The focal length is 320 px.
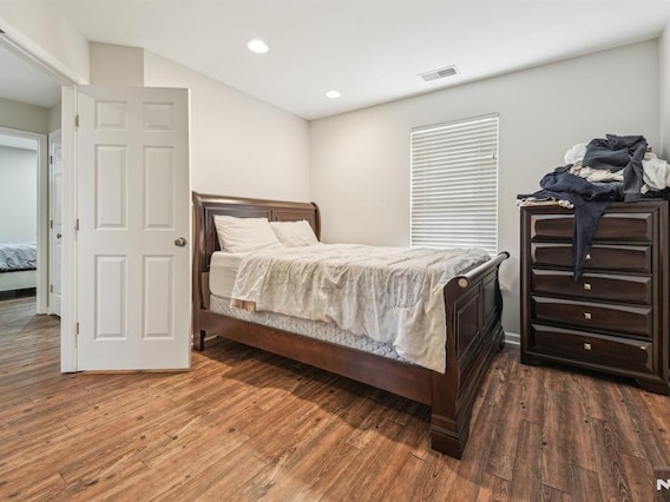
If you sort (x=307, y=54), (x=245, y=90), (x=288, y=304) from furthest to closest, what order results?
(x=245, y=90), (x=307, y=54), (x=288, y=304)

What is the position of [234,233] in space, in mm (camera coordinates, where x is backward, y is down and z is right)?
(-3124, -168, -972)

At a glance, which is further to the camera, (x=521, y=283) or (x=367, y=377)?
(x=521, y=283)

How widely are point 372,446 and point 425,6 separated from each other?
2.79m

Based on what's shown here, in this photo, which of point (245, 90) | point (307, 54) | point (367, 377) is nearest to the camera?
point (367, 377)

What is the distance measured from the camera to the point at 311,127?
4.52m

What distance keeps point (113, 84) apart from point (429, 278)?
304 cm

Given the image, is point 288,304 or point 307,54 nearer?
point 288,304

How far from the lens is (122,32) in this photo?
8.42ft

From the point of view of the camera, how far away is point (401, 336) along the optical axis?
1708 mm

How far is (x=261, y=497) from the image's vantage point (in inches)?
53.0

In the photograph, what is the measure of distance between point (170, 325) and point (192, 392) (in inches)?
24.1

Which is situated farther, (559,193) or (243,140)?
(243,140)

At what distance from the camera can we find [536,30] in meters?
2.34

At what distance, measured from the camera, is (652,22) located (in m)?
2.21

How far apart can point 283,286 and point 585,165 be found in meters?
2.47

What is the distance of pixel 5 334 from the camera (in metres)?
3.50

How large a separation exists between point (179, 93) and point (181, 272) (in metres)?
1.40

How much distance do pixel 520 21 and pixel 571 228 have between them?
1570 millimetres

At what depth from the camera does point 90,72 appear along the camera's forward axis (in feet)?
8.92

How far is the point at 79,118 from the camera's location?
2482 millimetres

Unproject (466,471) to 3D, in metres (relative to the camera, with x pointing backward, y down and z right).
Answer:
(-1.43, 1.03, 0.61)

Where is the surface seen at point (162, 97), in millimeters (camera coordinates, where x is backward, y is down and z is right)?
(-2513, -1193, -1329)
